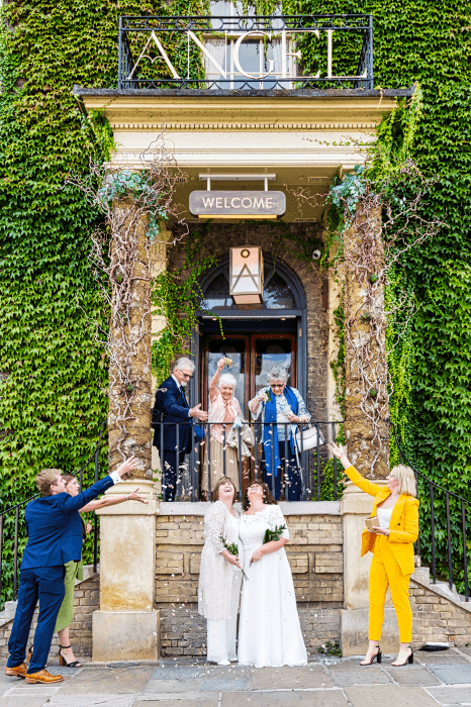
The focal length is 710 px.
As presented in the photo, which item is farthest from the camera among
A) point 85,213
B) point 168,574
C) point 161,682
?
point 85,213

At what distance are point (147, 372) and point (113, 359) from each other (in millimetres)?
368

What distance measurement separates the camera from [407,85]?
8836 mm

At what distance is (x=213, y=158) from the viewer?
7.64 meters

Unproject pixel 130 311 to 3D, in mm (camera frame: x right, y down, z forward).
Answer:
(-1092, -438, 7457)

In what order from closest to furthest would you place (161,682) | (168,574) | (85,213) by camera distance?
(161,682) → (168,574) → (85,213)

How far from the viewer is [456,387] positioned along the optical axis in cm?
850

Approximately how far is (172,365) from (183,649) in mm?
3489

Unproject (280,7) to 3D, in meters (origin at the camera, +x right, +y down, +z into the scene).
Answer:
(0.59, -4.54, 9.36)

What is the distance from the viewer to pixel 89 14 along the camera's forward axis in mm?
9180

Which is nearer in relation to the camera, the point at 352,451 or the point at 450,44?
the point at 352,451

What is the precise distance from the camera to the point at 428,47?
353 inches

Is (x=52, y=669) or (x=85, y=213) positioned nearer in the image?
(x=52, y=669)

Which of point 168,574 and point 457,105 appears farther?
point 457,105

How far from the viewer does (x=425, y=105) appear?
865cm

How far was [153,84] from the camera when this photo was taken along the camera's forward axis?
8828 millimetres

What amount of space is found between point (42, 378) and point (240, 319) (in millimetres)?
2612

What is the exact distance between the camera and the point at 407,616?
19.0 ft

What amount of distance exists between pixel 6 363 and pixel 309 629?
15.2ft

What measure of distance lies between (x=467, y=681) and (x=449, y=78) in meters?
6.93

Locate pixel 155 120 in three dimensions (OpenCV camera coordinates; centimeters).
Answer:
(-85, -247, 759)

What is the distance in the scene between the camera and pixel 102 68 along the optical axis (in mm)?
9086

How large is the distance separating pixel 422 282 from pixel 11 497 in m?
5.58
